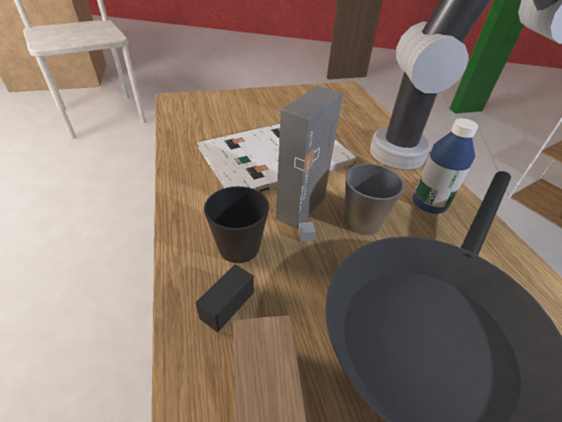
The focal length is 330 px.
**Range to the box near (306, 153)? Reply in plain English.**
About 0.40 m.

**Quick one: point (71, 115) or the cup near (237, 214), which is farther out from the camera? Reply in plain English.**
Point (71, 115) is the farther one.

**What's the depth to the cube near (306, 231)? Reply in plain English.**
Close to 0.46 m.

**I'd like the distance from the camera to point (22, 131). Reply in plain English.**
Maybe 1.86 m.

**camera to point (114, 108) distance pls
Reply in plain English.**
2.11 m or so.

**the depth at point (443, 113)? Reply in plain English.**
Somewhere near 2.26 m.

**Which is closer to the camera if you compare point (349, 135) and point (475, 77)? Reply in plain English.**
Closer: point (349, 135)

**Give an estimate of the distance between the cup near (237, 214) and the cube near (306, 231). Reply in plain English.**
That's roughly 0.10 m.

